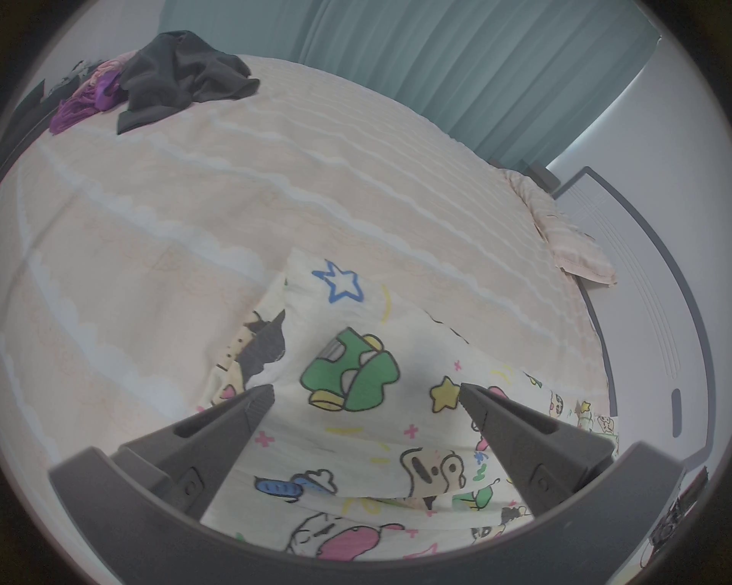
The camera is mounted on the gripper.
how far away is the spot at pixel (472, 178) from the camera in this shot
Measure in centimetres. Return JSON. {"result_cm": 43.1}
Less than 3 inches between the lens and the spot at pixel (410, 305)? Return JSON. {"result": false}
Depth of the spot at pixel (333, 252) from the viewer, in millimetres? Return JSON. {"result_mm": 128}
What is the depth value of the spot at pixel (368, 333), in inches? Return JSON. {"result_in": 4.2}
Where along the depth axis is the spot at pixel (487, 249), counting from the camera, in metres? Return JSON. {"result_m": 0.240}
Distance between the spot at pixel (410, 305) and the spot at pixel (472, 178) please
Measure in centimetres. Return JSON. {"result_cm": 50.0}
